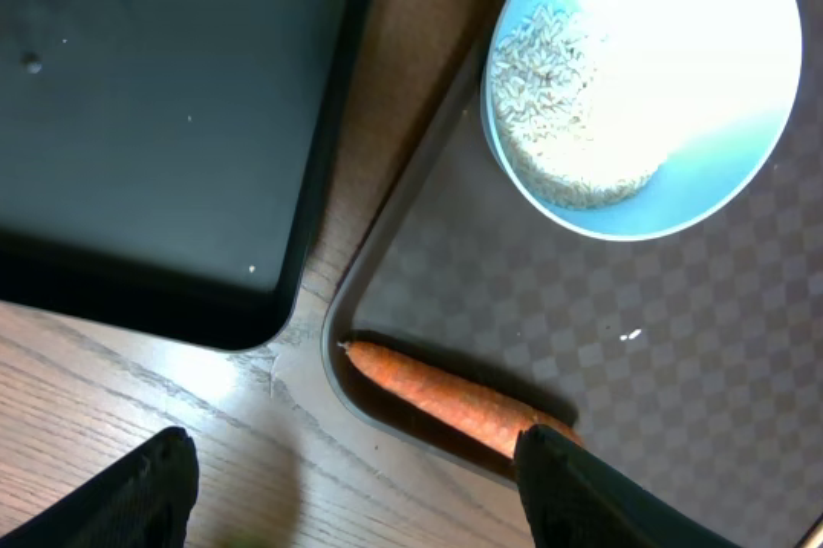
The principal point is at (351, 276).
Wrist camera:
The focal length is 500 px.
how far away is the carrot from the gripper's fingertips in x, y and z? use inches and camera axes x forward, y right, z down, measuring from the fingertips. [5.5, 2.6, 1.3]
